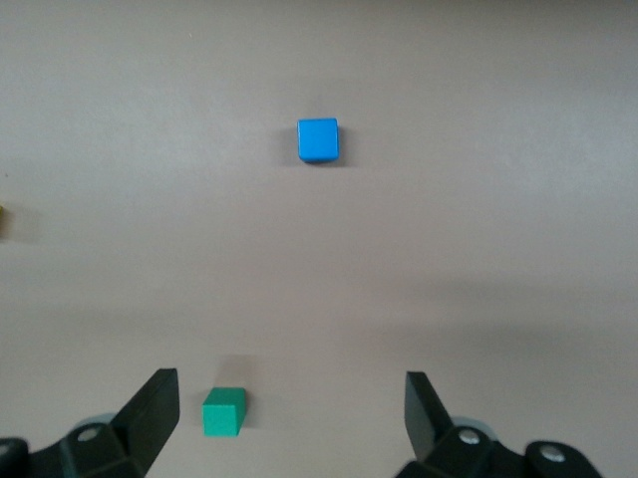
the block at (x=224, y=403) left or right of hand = left
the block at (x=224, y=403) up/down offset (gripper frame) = 0.22 m down
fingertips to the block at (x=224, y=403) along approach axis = 0.37 m
